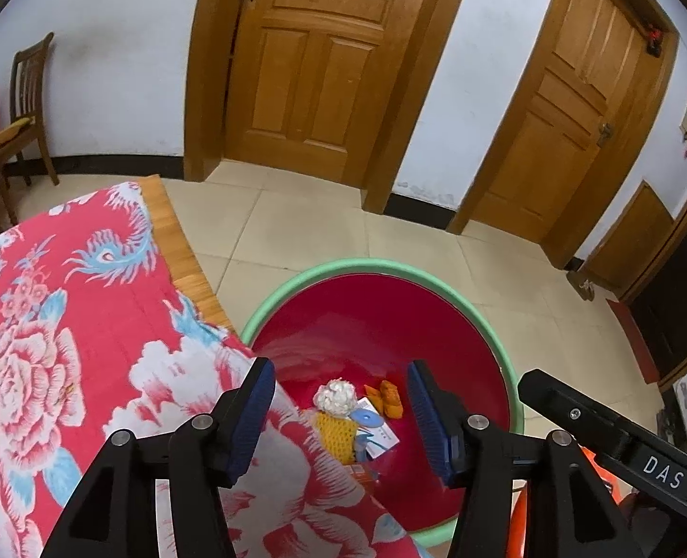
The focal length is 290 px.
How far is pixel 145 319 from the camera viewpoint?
162 mm

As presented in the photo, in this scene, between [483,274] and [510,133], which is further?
[483,274]

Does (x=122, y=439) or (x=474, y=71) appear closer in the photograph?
(x=122, y=439)

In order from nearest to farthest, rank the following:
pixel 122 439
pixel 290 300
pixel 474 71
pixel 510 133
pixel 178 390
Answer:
pixel 122 439 → pixel 178 390 → pixel 290 300 → pixel 474 71 → pixel 510 133

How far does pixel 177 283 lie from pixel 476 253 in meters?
1.44

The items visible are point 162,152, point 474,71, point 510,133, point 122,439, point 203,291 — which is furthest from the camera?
point 162,152

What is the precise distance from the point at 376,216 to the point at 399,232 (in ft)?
0.46

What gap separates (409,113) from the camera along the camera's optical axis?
103.0 cm

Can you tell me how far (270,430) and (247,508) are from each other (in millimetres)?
46

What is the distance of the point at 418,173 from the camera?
4.065ft

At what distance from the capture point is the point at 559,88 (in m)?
0.98

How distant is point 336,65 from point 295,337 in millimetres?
1298

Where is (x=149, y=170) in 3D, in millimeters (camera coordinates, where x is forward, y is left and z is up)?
(1180, 975, 553)

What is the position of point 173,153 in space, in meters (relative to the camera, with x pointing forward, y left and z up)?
(1.149, 0.810, 0.605)

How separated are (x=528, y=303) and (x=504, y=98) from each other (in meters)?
0.96

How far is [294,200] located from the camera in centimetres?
129.9

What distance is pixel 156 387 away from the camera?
0.14 metres

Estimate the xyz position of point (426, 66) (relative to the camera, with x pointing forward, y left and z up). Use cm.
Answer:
(88.1, -31.7, 81.9)

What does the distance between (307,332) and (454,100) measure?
45.03 inches

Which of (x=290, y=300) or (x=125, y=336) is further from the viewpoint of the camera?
(x=290, y=300)

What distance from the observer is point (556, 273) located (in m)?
1.56

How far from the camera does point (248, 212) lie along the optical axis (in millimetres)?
1166

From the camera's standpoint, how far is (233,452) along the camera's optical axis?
0.07 m
